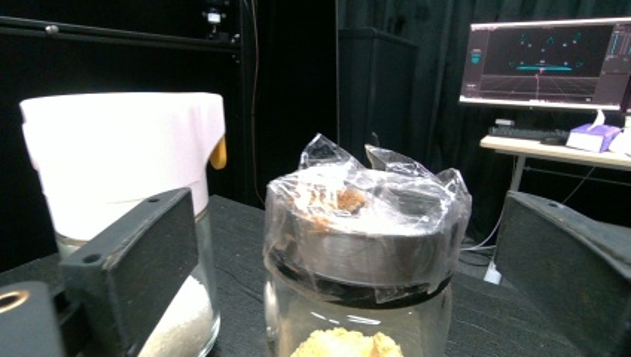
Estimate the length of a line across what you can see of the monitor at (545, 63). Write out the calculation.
Real size ≈ 35.3 cm
Edges: (543, 108), (548, 22)
Size in pixels = √((548 − 543)² + (108 − 22)²) = 86 px
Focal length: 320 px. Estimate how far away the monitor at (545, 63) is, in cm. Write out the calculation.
Depth = focal length × real size ÷ size in pixels = 320 × 35.3 ÷ 86 = 131.3 cm
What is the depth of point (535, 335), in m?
0.183
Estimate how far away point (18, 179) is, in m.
0.914
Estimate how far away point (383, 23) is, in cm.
196.4
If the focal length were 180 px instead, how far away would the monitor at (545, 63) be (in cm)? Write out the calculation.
Depth = focal length × real size ÷ size in pixels = 180 × 35.3 ÷ 86 = 73.9 cm
